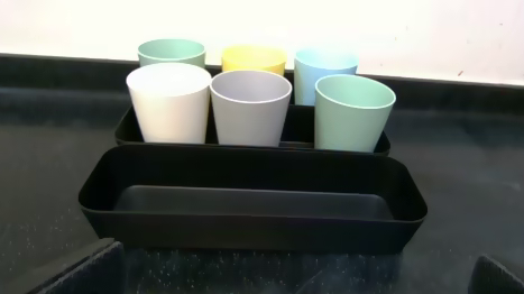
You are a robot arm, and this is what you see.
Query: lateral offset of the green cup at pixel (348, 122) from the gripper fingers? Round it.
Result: 5 centimeters right
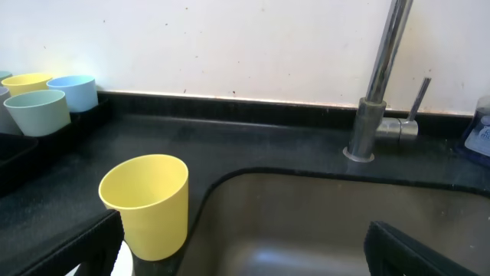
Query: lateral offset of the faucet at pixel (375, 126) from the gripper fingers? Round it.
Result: 19 centimeters right
